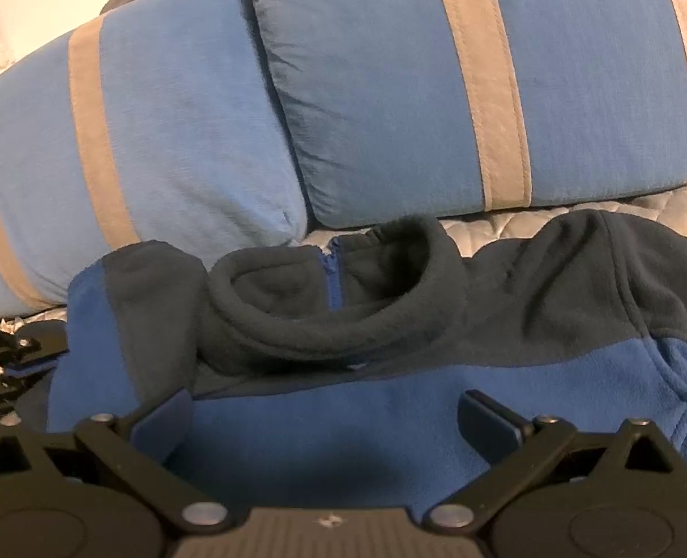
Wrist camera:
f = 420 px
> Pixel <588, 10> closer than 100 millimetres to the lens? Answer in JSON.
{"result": false}
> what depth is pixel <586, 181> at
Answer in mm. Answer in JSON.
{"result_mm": 320}
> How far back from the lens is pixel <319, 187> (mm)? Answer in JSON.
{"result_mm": 383}
